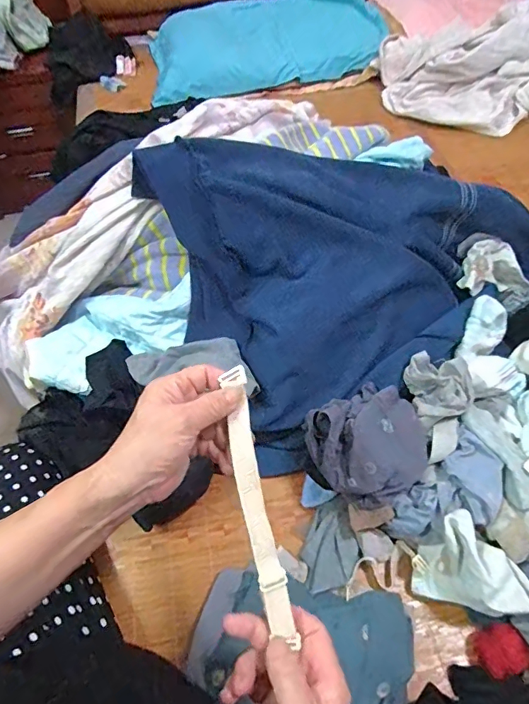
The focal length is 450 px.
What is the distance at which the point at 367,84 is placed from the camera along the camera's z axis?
1.281m

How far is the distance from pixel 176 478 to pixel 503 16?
145.9cm

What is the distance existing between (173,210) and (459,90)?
0.980 metres

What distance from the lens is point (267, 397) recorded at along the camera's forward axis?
1.998ft

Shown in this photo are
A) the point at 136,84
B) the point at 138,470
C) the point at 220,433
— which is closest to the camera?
the point at 138,470

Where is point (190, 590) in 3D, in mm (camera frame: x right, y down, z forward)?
(-94, 302, 578)

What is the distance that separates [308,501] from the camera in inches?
24.86

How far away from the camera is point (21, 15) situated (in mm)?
1279

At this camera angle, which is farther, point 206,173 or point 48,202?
point 48,202

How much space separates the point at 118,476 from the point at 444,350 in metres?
0.501

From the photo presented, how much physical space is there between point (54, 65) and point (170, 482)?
142.8 cm

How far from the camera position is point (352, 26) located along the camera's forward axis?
4.227 feet

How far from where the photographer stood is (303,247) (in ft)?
2.020

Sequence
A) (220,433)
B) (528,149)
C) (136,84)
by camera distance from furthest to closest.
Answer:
(136,84), (528,149), (220,433)

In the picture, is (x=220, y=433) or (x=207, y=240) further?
(x=207, y=240)

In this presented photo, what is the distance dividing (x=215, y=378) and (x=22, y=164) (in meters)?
1.587

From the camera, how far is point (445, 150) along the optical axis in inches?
44.20

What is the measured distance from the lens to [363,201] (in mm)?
647

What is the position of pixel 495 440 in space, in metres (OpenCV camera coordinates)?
(0.289, 0.111, 0.577)

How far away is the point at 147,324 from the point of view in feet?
2.071

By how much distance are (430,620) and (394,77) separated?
4.169 feet

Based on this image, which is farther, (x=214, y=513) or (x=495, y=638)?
(x=214, y=513)

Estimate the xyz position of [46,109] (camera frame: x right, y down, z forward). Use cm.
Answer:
(-69.3, -77.1, 140.9)
